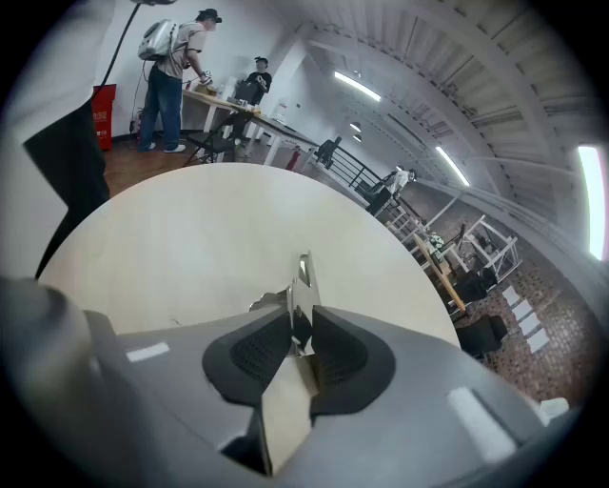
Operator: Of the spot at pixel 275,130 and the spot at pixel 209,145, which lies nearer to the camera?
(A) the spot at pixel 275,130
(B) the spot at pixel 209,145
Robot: B
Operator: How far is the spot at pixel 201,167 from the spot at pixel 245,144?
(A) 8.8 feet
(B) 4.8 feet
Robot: A
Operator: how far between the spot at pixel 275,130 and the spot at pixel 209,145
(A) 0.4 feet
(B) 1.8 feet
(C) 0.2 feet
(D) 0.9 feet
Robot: B
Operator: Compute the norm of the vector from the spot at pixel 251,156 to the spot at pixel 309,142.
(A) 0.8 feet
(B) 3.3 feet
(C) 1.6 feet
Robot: B
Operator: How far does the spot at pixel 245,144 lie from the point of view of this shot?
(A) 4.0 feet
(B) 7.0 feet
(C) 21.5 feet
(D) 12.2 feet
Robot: B
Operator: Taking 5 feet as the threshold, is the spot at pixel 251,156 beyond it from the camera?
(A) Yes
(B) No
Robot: A
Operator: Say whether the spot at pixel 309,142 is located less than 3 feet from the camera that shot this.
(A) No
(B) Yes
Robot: A
